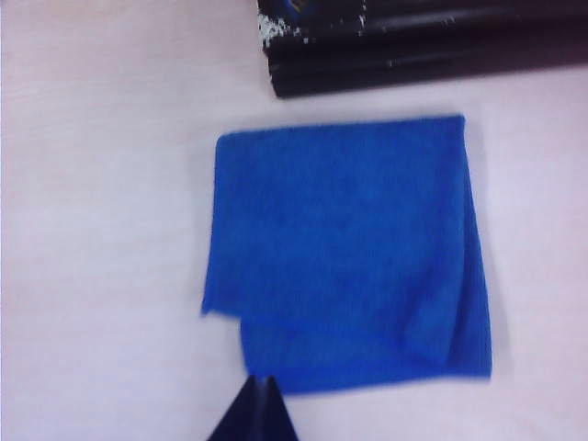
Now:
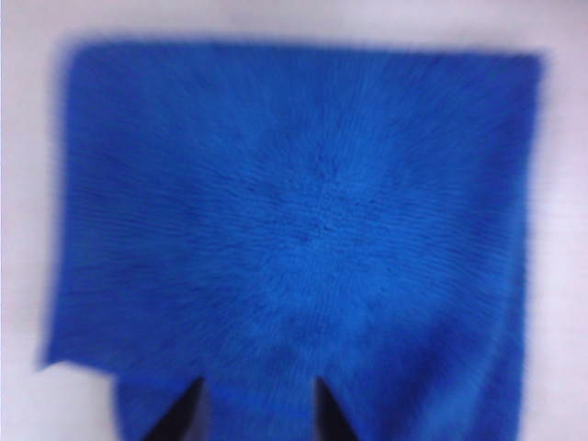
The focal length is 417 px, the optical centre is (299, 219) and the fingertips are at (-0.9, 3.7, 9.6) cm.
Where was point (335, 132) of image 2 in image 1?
[354, 167]
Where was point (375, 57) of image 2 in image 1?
[370, 126]
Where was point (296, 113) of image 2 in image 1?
[332, 159]
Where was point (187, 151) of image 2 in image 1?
[278, 185]
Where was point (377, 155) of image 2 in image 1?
[378, 176]
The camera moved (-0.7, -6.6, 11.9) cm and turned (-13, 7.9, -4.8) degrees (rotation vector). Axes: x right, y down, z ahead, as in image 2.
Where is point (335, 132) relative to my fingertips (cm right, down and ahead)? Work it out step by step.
Match in image 1: (354, 167)
Lens distortion: small
Without the rotation = (354, 167) rotated by (13, -7.9, 4.8) degrees = (306, 70)
Parallax in y = 70 − 132 = -62 px
Pixels from centre = 70 − 219 = -149 px
Depth = (focal length × move down − pixels from centre × move ahead) / parallax = (417 × (-6.6) − (-149) × 11.9) / (-62) = (-2752.2 − (-1773.1)) / (-62) = -979.1 / (-62) = 15.8 cm
Right of the camera = (x − centre x) × depth / focal length = (335 − 299) × 15.8 / 417 = 1.4 cm
Down from the camera = (y − centre y) × depth / focal length = (132 − 219) × 15.8 / 417 = -3.3 cm
Offset = (right, down, depth) − fingertips = (1.4, -3.3, 15.8) − (-0.9, 3.7, 9.6) = (2.3, -7.0, 6.2) cm
Between the fingers? no
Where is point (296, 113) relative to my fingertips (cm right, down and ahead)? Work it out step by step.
Match in image 1: (332, 159)
Lens distortion: small
Without the rotation = (332, 159) rotated by (13, -7.9, 4.8) degrees = (284, 58)
Parallax in y = 58 − 113 = -55 px
Pixels from centre = 58 − 219 = -161 px
Depth = (focal length × move down − pixels from centre × move ahead) / parallax = (417 × (-6.6) − (-161) × 11.9) / (-55) = (-2752.2 − (-1915.9)) / (-55) = -836.3 / (-55) = 15.2 cm
Right of the camera = (x − centre x) × depth / focal length = (296 − 299) × 15.2 / 417 = -0.1 cm
Down from the camera = (y − centre y) × depth / focal length = (113 − 219) × 15.2 / 417 = -3.9 cm
Offset = (right, down, depth) − fingertips = (-0.1, -3.9, 15.2) − (-0.9, 3.7, 9.6) = (0.8, -7.6, 5.6) cm
Between the fingers? no
